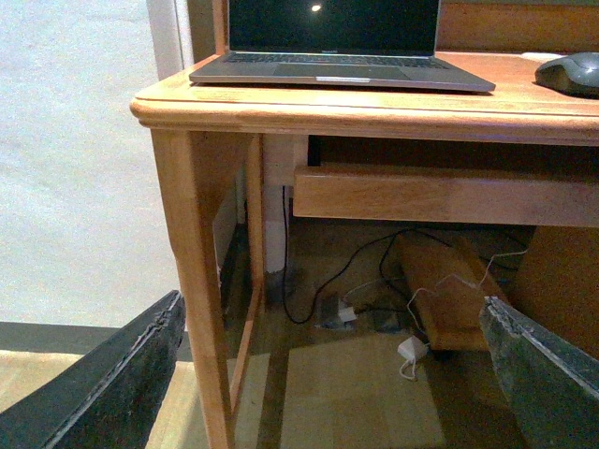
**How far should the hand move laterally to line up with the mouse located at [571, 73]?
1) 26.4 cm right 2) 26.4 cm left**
1

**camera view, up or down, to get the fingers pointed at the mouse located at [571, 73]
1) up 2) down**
1

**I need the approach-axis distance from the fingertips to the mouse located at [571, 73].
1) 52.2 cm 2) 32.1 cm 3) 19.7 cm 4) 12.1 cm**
2

